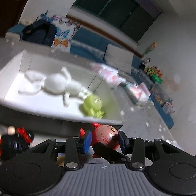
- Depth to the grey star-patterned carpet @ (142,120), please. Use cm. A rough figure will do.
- I'd say 44 cm.
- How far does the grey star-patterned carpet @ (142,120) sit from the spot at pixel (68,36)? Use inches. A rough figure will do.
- Close to 59 in.
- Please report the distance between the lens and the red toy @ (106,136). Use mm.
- Maybe 151 mm.
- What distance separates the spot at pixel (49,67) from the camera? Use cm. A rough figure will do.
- Depth: 30 cm.
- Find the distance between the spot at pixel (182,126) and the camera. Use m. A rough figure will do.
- Approximately 1.54 m.
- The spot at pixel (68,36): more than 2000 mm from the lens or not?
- no
